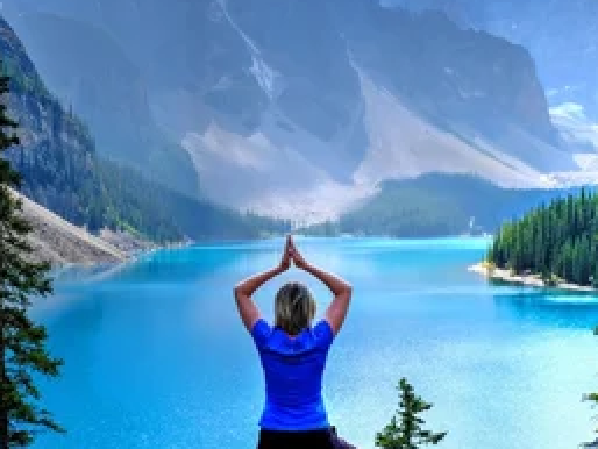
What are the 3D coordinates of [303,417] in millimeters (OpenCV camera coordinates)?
(45, 1912, 8100)

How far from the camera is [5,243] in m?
20.8

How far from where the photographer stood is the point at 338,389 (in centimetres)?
6581

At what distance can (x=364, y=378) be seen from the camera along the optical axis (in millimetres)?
70688

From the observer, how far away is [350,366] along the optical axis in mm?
76062

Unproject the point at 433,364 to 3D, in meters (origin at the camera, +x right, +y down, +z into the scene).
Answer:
(12.75, 13.25, 77.64)

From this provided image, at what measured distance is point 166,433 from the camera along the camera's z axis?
55.2m

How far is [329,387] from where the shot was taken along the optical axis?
66.9m

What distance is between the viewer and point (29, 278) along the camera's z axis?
20.7 m

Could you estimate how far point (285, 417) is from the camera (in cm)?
810

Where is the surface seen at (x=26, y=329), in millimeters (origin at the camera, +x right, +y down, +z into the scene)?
(-6554, 2532, 19738)

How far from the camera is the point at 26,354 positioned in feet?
66.4

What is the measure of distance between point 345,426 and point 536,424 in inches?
514
